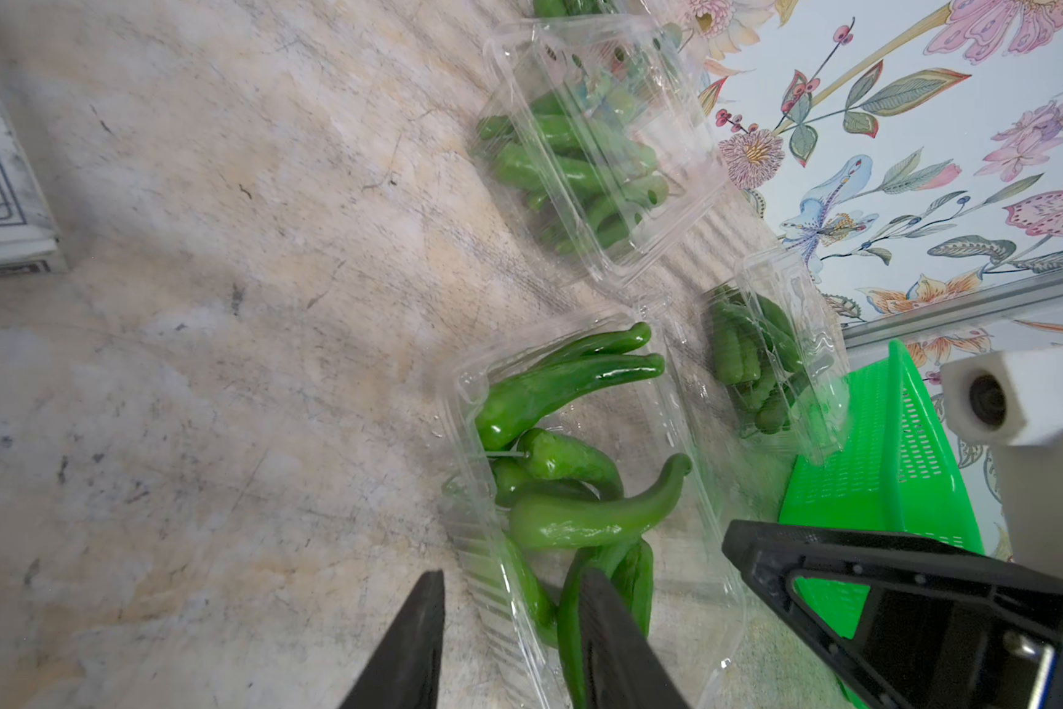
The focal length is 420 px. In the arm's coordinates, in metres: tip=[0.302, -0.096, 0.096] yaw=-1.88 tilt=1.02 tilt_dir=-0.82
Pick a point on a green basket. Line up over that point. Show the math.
Green basket: pixel (892, 483)
Where the gripper would land: (372, 569)
Offset right in the image ≈ 0.353 m
Offset up in the image ≈ 0.044 m
Image right, in the arm's axes = (cos(yaw), sin(yaw)) = (cos(-1.88), sin(-1.88)) = (-0.304, -0.953)
Image up, in the arm's axes = (-sin(yaw), cos(yaw)) = (0.953, -0.304)
Move = offset right · image right + offset up · image up = 0.353 · (-0.304, -0.953) + 0.044 · (0.953, -0.304) = (-0.065, -0.350) m
Goal = tip + move = (0.302, -0.096) + (-0.065, -0.350) = (0.237, -0.446) m
Length of the move = √((-0.065)² + (-0.350)²) = 0.356 m
Already lined up (within 0.02 m)? 0.356 ≥ 0.02, so no
